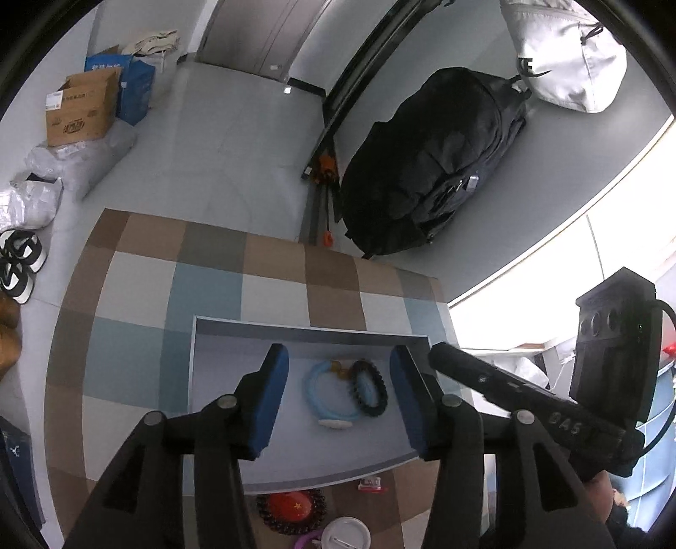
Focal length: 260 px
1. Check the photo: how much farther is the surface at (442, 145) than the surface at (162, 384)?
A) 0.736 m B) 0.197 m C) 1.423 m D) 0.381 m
B) 0.197 m
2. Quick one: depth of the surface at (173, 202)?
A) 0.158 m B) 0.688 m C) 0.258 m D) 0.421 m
B) 0.688 m
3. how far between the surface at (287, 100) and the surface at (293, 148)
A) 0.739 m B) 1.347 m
A) 0.739 m
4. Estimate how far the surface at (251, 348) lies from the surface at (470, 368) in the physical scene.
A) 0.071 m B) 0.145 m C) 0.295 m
B) 0.145 m
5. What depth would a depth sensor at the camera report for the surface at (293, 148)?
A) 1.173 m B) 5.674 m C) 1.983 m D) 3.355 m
A) 1.173 m
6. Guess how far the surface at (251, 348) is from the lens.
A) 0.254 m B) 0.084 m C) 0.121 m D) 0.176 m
D) 0.176 m
